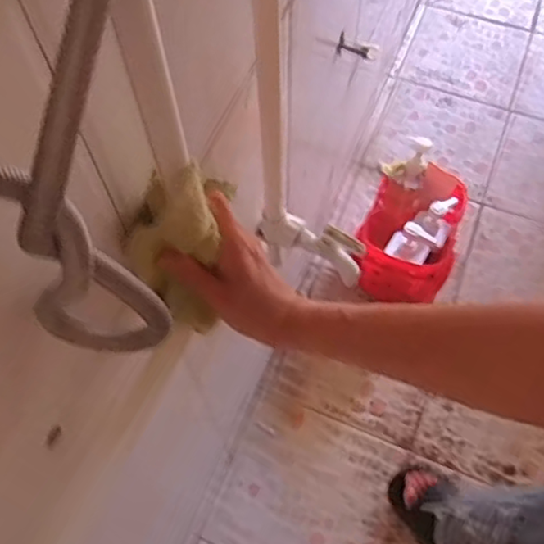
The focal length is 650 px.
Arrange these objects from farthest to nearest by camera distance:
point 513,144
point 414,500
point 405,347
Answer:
point 513,144 > point 414,500 > point 405,347

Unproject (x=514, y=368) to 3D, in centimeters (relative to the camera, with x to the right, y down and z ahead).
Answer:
(14.0, 5.4, 38.3)

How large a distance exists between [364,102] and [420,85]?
0.573 feet

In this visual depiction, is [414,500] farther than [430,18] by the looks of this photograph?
No

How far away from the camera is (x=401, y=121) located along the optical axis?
5.169 feet

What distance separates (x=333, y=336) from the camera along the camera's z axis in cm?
45.4

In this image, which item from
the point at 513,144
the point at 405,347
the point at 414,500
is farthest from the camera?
the point at 513,144

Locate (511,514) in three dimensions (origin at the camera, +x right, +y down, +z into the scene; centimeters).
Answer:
(23.9, 24.0, 68.0)

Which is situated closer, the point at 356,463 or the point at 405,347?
the point at 405,347

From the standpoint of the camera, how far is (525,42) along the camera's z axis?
1645mm

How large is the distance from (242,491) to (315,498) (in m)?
0.136

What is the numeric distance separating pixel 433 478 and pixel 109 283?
1.033 metres

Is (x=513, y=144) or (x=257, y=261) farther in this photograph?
(x=513, y=144)

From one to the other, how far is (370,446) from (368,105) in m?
0.786

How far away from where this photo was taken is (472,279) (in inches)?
54.40

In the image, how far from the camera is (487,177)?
1.507 m

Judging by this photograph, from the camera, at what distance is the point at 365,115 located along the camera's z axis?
153.8 centimetres

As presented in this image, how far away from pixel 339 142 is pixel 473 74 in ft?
1.440

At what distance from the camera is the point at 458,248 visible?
4.726 ft

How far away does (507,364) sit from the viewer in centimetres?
38.5

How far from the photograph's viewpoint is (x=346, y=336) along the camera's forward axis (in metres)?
0.448

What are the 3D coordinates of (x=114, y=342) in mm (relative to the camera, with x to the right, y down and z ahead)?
(-91, 40, 379)

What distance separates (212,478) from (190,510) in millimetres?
66
